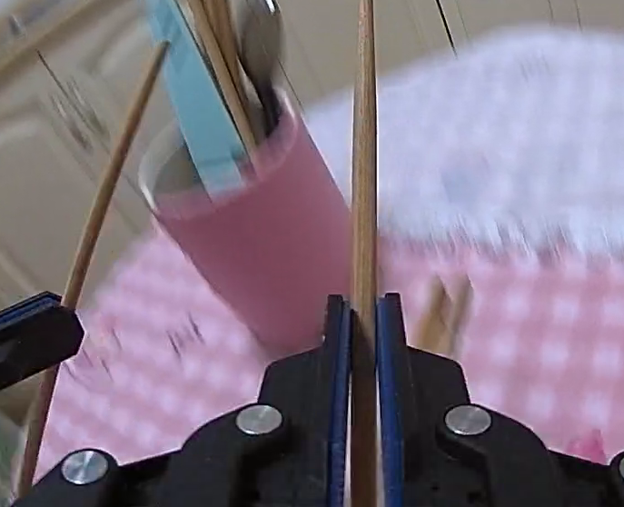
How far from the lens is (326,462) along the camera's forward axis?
3.04 inches

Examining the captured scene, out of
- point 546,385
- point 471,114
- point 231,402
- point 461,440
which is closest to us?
point 461,440

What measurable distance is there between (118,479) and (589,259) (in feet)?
0.79

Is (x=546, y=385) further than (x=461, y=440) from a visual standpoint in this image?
Yes

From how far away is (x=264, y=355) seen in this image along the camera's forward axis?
0.989ft

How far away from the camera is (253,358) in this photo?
0.30m

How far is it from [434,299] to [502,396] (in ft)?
0.22

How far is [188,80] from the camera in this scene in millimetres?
265

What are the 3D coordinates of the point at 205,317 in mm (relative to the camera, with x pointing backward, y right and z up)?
(-341, -65, -40)

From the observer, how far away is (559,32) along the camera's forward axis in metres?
0.37

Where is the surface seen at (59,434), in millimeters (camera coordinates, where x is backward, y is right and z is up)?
(-324, -163, -121)

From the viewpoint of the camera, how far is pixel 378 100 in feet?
1.36

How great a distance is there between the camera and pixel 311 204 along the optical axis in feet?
0.81

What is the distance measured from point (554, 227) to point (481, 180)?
60 millimetres

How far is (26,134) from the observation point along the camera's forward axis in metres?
1.04

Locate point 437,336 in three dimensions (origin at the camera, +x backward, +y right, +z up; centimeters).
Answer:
(-26.2, 5.9, -4.0)

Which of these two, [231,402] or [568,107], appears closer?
[231,402]

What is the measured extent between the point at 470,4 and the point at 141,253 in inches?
41.19

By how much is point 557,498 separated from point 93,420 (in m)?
0.32

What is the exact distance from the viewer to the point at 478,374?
0.24 metres

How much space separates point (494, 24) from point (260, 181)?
1.10 m

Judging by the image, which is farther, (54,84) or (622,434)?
(54,84)

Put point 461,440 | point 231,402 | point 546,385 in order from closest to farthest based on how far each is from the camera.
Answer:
point 461,440 → point 546,385 → point 231,402
